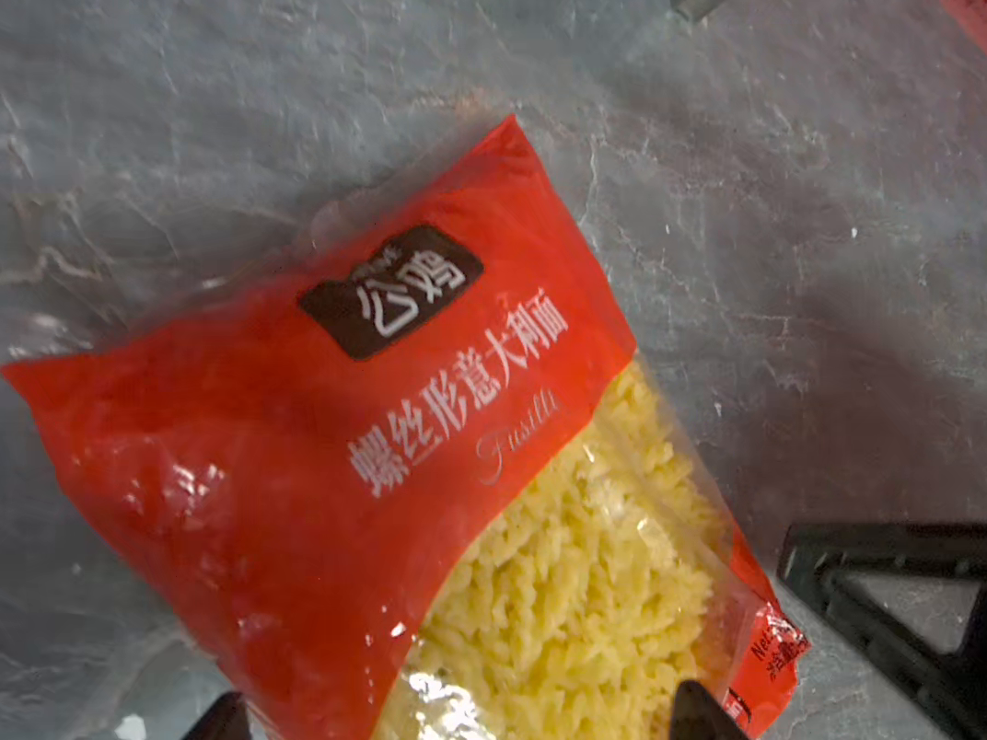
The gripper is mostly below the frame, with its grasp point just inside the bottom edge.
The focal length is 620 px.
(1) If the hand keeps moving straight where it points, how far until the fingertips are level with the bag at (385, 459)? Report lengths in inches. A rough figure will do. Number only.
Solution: 2
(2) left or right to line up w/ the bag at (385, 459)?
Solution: left
